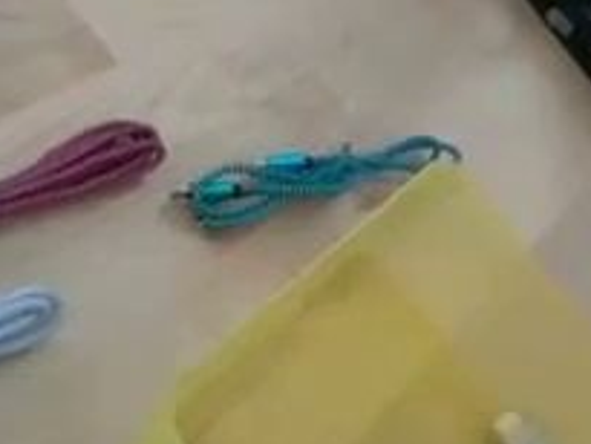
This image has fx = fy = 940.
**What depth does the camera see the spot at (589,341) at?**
400 millimetres

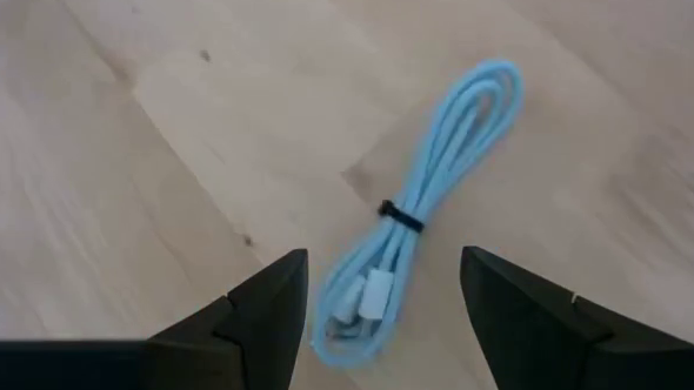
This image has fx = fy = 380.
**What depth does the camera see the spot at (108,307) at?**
159 millimetres

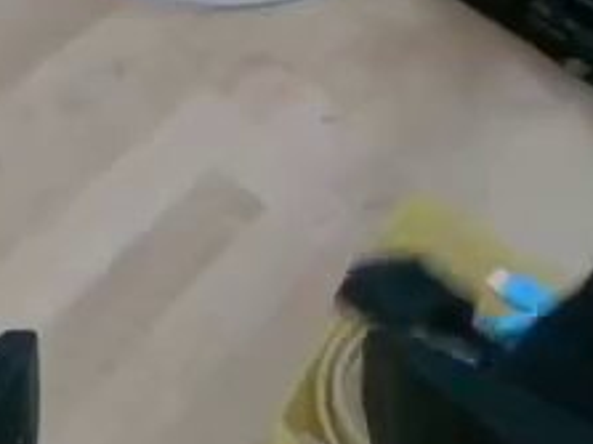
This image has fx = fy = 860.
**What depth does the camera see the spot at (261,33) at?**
663 millimetres

